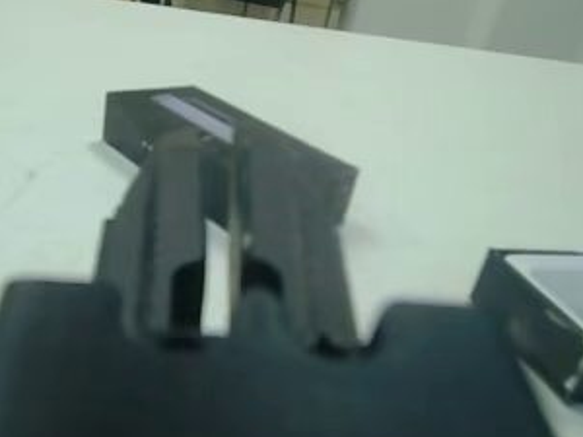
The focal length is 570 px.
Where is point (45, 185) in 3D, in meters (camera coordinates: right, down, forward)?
(-0.100, -0.013, 0.223)

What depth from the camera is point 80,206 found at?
215 millimetres

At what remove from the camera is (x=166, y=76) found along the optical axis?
383mm

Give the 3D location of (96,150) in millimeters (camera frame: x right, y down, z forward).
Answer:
(-92, -32, 260)

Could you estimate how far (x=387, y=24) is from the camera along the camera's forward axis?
256.5cm

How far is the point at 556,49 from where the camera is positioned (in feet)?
8.75

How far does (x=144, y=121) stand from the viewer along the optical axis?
0.814ft

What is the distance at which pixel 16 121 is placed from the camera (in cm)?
26.8

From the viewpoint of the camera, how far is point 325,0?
272.6cm

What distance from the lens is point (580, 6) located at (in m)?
2.58

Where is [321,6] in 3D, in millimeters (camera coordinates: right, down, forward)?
(145, -1018, 2738)

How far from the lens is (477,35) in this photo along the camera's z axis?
2608 mm
